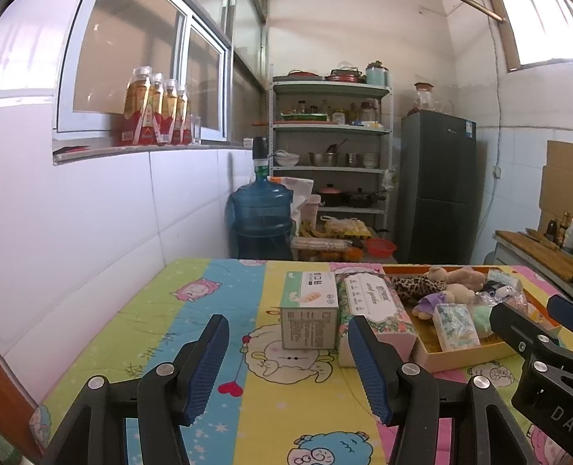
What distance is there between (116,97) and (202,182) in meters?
0.408

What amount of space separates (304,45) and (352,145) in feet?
3.663

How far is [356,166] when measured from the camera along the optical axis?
215.6 cm

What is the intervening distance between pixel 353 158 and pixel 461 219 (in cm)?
110.3

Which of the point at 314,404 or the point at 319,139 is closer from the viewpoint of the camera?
the point at 314,404

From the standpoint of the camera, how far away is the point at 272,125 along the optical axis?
185.4cm

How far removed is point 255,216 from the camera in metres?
1.055

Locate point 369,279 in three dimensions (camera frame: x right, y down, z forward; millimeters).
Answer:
(114, 63, 325)

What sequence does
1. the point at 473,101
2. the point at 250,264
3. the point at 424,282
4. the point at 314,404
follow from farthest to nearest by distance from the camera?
the point at 473,101 > the point at 250,264 > the point at 424,282 > the point at 314,404

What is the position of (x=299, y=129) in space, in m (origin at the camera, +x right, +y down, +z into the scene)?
(0.111, -0.882, 2.023)

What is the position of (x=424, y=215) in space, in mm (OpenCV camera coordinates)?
(1102, -159, 1794)

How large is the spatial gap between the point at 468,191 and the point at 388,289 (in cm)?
202.2

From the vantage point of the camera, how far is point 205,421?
17.9cm

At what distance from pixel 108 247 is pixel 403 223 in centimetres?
213.8

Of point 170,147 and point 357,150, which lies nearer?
point 170,147

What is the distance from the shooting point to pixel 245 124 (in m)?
1.789

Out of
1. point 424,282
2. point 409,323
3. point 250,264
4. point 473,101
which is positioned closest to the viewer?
point 409,323

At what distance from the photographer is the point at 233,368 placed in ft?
0.816

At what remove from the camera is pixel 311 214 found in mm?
1533

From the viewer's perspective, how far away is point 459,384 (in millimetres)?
62

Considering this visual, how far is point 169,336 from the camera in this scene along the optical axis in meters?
0.297

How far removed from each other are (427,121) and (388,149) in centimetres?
41.0

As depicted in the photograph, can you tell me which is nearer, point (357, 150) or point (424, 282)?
point (424, 282)
